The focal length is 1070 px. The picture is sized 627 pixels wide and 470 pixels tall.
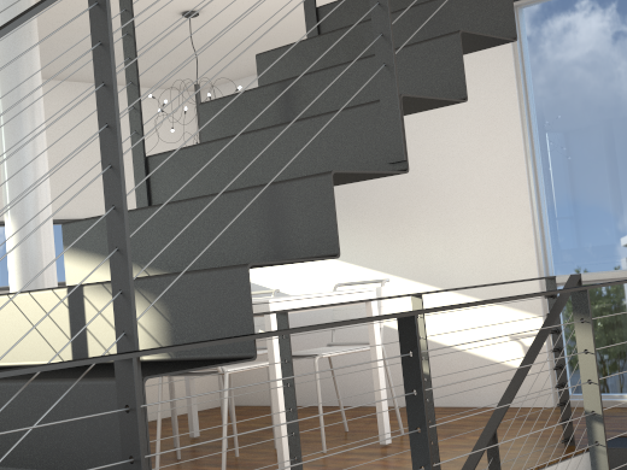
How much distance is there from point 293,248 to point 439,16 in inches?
37.3

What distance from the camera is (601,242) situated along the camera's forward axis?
18.1 ft

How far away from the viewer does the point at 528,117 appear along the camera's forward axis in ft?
18.9

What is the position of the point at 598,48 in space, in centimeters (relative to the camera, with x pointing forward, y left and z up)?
(548, -148, 97)

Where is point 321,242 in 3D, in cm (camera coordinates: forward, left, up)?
(209, -2, -1)

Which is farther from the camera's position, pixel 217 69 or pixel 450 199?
pixel 217 69

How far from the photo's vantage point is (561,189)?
566cm

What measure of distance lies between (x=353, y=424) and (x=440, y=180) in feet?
4.81

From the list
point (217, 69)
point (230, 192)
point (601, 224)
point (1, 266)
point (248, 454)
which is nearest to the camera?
point (230, 192)

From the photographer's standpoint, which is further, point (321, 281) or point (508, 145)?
point (321, 281)

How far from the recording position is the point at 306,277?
6.87 m

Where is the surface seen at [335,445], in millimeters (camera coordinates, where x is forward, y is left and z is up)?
(5156, -108, -1004)

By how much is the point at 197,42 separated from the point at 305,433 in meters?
2.25

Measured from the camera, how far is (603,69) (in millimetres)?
5464

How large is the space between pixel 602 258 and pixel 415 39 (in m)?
3.02

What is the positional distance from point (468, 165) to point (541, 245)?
2.06 feet

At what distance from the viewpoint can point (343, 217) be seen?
664cm

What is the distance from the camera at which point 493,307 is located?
5.90m

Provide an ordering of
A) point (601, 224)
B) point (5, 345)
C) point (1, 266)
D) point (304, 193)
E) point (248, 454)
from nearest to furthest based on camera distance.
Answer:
point (304, 193) → point (5, 345) → point (248, 454) → point (601, 224) → point (1, 266)

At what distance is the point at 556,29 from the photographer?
5644 millimetres

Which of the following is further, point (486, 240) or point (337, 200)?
point (337, 200)

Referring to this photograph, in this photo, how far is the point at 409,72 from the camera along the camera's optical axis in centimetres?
254

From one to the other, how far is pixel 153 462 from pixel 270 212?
3.32 m
